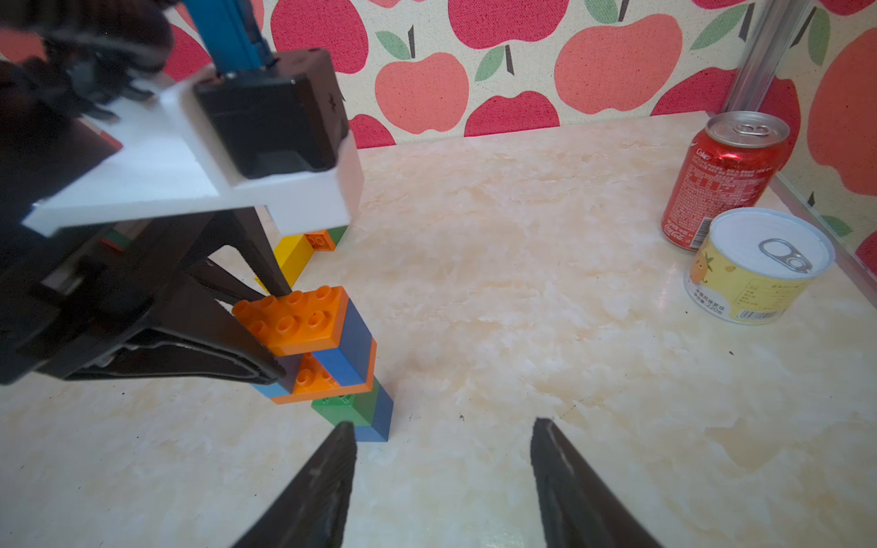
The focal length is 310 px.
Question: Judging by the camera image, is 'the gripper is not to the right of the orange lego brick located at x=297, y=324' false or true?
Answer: false

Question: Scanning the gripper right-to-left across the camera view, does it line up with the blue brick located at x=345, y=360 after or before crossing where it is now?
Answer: after

